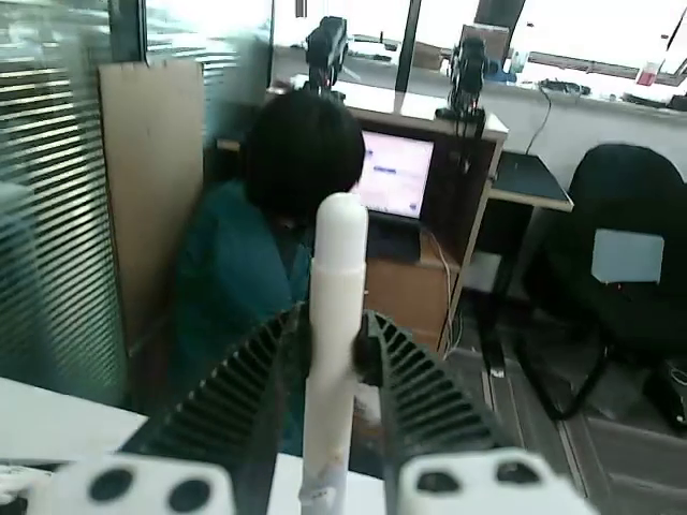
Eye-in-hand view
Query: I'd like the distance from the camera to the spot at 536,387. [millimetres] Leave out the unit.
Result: 1978
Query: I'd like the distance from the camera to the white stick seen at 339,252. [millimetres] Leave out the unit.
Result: 121
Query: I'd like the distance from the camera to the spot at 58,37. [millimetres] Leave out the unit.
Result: 776
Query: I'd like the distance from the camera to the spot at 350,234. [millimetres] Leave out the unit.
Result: 120
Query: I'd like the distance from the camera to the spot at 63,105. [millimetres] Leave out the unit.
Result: 816
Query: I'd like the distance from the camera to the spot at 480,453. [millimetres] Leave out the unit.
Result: 84
